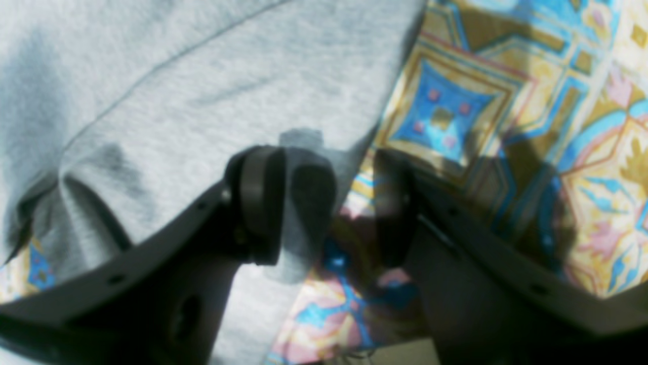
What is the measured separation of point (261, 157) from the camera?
0.086 m

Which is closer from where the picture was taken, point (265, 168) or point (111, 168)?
point (265, 168)

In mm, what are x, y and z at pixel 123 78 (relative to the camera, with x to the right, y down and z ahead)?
(-91, -47, 125)

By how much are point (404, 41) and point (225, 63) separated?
0.073m

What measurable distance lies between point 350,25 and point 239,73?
0.049 m

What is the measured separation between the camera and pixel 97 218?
4.88 inches

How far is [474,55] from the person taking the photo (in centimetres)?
10.0

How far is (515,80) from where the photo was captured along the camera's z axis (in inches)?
3.91

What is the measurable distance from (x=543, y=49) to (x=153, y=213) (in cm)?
16.5

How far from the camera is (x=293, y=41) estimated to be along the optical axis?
0.110 m

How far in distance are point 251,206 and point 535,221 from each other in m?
0.106

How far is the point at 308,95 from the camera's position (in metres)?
0.113

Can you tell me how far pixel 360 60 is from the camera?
10.7cm

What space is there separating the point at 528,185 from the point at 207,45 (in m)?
0.139

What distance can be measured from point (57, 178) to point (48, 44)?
6.3 centimetres

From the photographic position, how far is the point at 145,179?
119 mm

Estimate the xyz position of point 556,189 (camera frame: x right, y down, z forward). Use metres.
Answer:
(0.087, 0.002, 0.103)

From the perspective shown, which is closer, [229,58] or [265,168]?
[265,168]

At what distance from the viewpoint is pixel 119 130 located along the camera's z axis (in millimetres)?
126

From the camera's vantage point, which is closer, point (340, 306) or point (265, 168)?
point (265, 168)

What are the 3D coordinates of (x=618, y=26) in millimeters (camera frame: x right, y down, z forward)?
(99, -53, 91)
